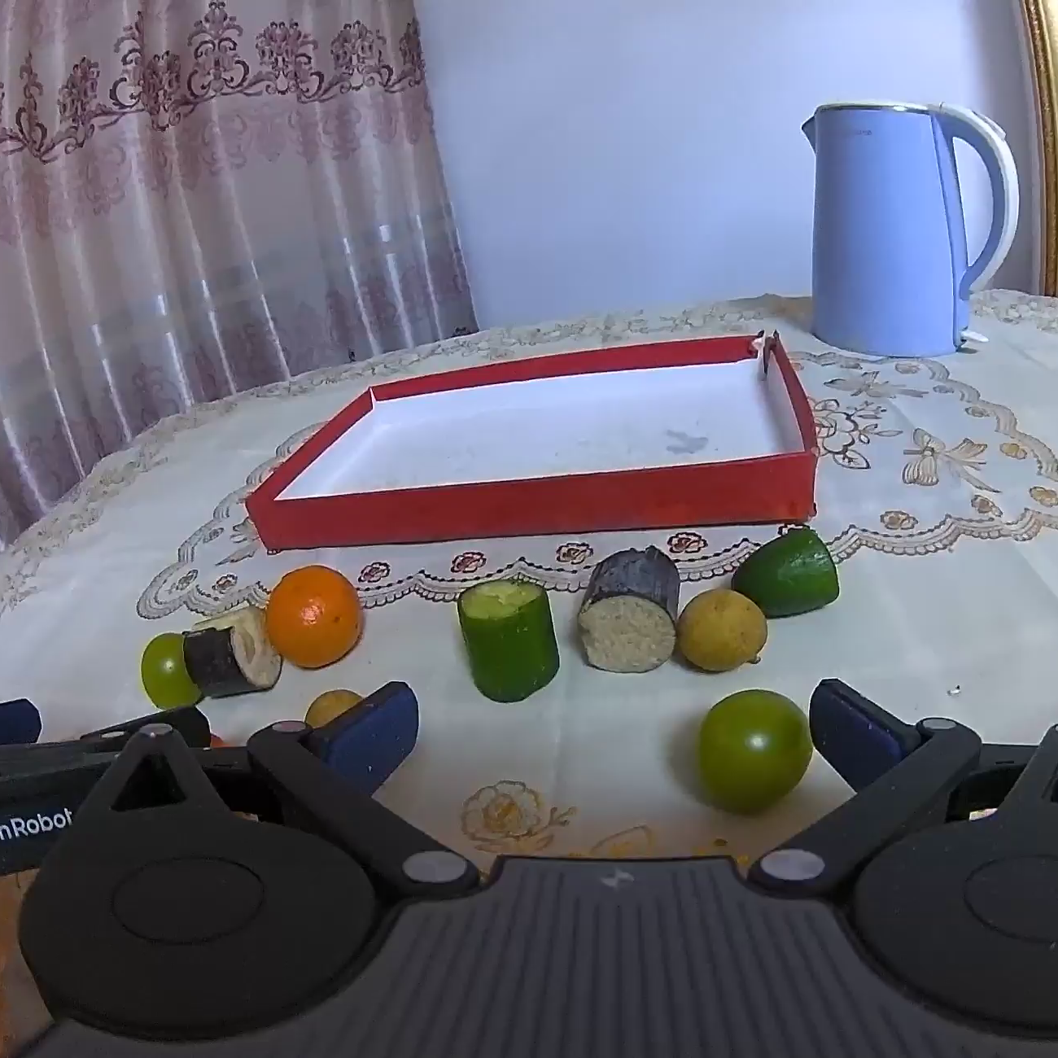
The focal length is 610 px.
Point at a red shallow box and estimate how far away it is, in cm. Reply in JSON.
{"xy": [667, 435], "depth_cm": 36.5}
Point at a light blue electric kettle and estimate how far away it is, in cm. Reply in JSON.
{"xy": [894, 273], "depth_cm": 43.2}
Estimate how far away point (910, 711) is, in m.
0.176
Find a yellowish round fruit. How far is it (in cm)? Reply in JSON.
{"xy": [722, 626], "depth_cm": 19.6}
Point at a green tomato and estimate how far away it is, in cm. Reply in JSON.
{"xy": [753, 744], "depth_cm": 14.7}
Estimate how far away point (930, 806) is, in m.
0.066
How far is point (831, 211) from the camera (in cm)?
44.2
